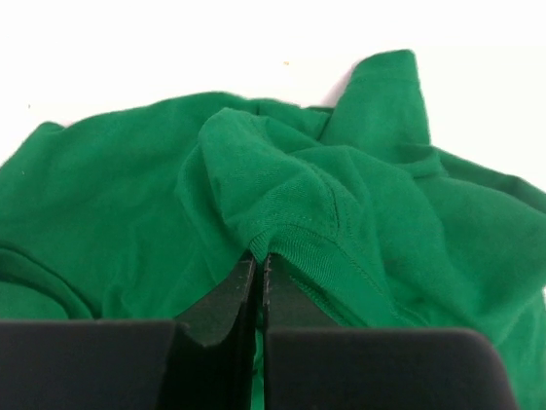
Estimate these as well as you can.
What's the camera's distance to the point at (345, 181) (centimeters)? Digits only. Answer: 16.9
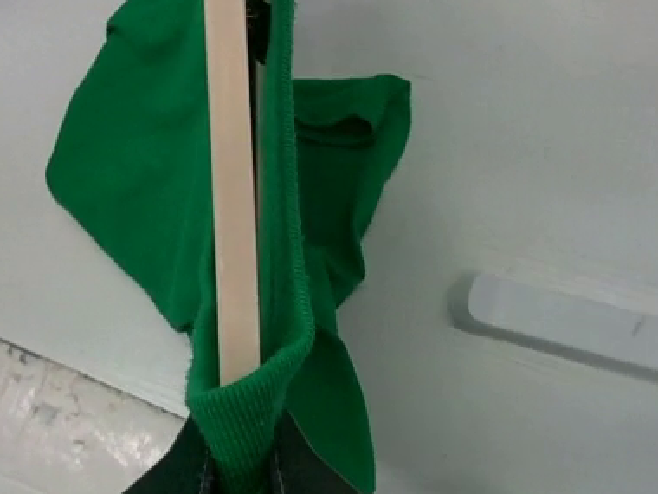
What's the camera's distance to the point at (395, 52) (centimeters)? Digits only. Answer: 49.4
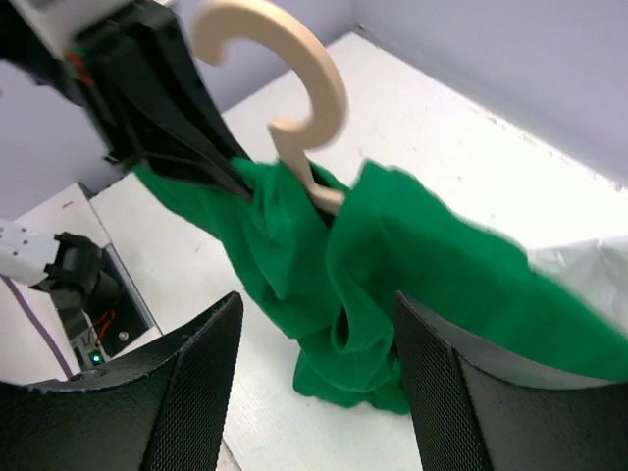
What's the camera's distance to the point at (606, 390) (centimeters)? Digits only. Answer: 4.1
